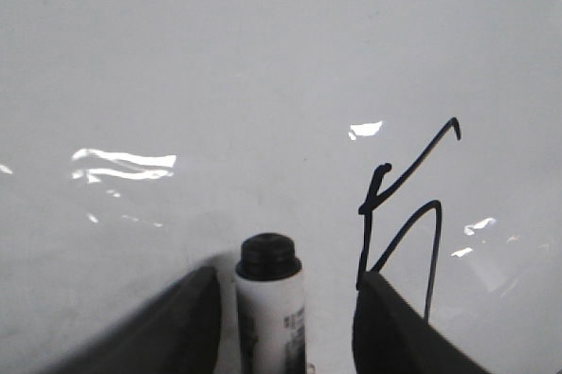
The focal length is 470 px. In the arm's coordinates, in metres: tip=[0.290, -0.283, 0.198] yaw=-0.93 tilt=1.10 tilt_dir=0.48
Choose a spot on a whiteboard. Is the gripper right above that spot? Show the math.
Whiteboard: pixel (183, 110)
Spot straight below the gripper: (286, 304)
Gap right in the picture ~ -0.035 m
Gap up in the picture ~ 0.036 m
Picture right, in the arm's axes = (cos(yaw), sin(yaw)) = (cos(-0.93), sin(-0.93)) = (0.598, -0.802)
Picture up, in the arm's axes = (-sin(yaw), cos(yaw)) = (0.802, 0.598)
Move = gap right * picture right + gap up * picture up = -0.035 * (0.598, -0.802) + 0.036 * (0.802, 0.598) = (0.008, 0.050) m
New position = tip + move = (0.290, -0.283) + (0.008, 0.050) = (0.298, -0.233) m
Distance to move = sqrt(0.008**2 + 0.050**2) = 0.051 m
Lined up (within 0.02 m)? 0.051 >= 0.02, so no
